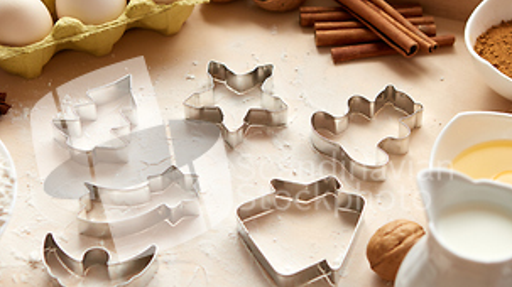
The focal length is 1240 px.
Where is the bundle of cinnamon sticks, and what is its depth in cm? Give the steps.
Position in the image: (370, 26)
Opposite edges: (301, 12), (453, 41)
Size in pixels = √((453 − 301)² + (41 − 12)²) = 155 px
True size ≈ 10.0 cm
Depth = focal length × true size ÷ size in pixels = 1240 × 10.0 ÷ 155 = 80.0 cm
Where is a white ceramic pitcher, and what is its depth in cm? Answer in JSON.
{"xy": [482, 277], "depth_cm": 58.5}
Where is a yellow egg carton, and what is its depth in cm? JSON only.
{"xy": [71, 26], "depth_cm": 76.5}
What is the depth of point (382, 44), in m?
0.80
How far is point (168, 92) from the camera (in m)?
0.78
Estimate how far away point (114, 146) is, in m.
0.75
